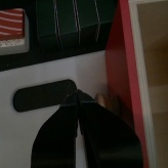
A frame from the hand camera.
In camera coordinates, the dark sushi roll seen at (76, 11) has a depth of 170 mm.
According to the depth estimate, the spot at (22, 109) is 180 mm from the camera.
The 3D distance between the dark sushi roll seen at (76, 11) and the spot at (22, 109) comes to 102 mm.
